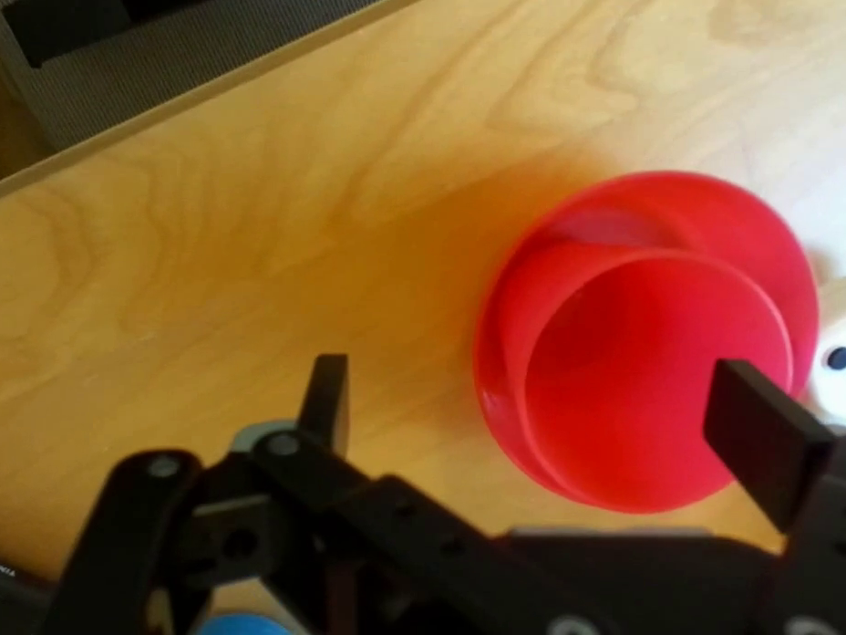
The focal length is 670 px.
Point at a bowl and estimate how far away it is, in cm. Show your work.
Location: (764, 242)
Endpoints: (529, 475), (759, 199)
Apparent size = sqrt((759 - 529)^2 + (475 - 199)^2) = 359 px
Physical size: about 11.4 cm
Depth = focal length * physical size / apparent size = 670 * 11.4 / 359 = 21.3 cm
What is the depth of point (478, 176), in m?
0.252
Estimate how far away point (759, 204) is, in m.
0.210
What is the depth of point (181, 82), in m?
1.012
